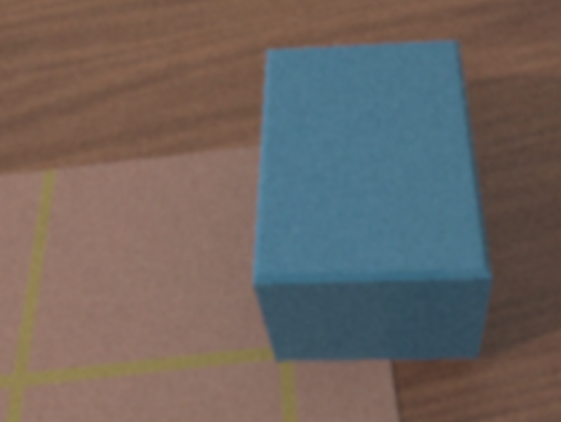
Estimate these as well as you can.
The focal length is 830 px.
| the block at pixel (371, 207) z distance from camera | 14.7 cm. |
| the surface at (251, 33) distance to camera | 22.4 cm. |
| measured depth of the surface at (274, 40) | 22.1 cm. |
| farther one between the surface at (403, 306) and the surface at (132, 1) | The surface at (132, 1). |
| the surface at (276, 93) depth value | 16.3 cm. |
